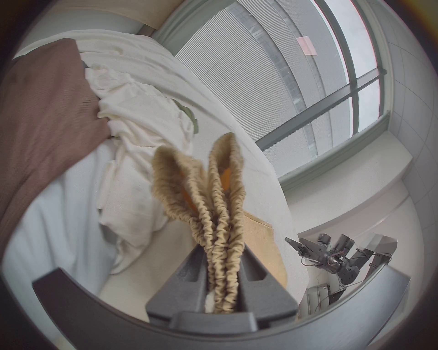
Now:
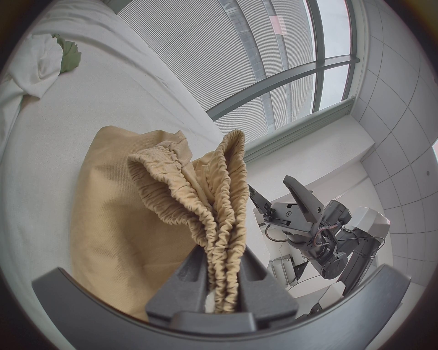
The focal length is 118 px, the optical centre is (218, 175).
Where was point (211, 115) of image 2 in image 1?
[260, 146]
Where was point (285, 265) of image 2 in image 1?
[321, 292]
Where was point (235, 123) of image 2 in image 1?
[281, 152]
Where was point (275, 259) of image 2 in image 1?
[312, 287]
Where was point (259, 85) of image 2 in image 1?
[301, 116]
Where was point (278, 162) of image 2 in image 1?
[322, 187]
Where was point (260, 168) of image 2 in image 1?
[304, 194]
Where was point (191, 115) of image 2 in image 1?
[252, 154]
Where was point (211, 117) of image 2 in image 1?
[260, 148]
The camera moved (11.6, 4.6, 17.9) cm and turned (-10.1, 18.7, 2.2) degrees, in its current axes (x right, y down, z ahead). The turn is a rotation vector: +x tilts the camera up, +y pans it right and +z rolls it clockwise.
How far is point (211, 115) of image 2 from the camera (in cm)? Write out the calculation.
In image 1: (260, 146)
Lens distortion: small
Without the rotation = (260, 146) rotated by (10.1, -18.7, -2.2) degrees = (219, 124)
Disparity in y = 124 - 115 = 9 px, too small to triangulate
Depth by eye ≈ 123.5 cm
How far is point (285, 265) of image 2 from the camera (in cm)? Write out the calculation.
In image 1: (321, 292)
Lens distortion: too large to triangulate
Depth by eye ≈ 156.4 cm
